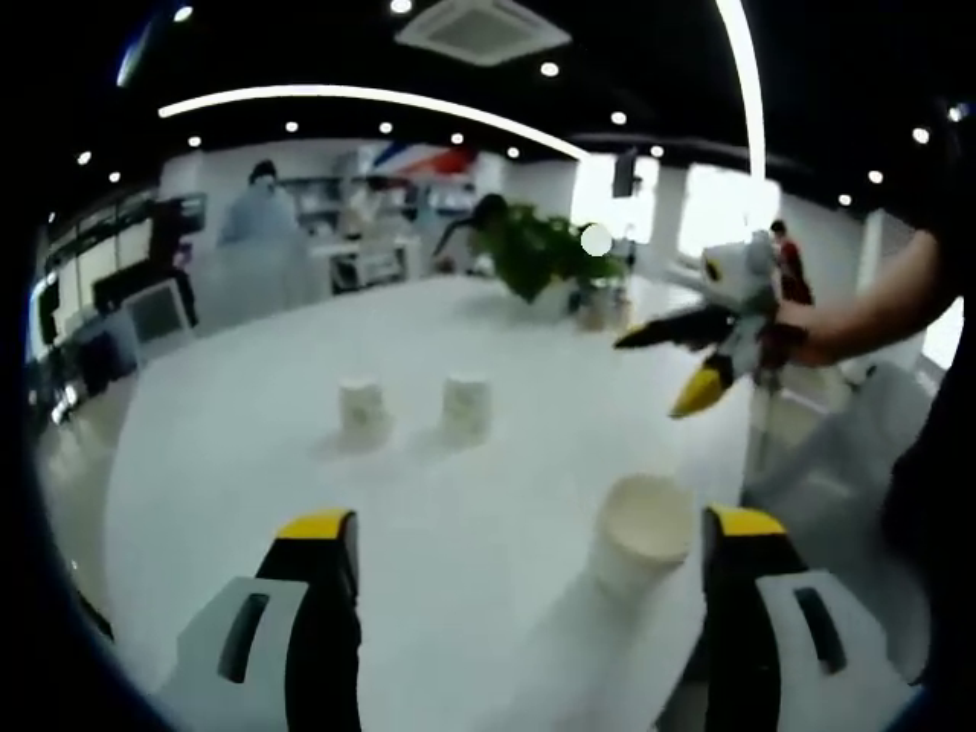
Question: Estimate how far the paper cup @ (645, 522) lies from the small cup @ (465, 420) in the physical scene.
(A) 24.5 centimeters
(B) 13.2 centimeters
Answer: A

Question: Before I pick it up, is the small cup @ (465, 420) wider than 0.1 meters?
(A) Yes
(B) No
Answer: B

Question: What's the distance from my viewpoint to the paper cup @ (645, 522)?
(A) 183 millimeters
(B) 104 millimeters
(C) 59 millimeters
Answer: A

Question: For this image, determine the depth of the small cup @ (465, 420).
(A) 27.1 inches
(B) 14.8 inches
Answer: B

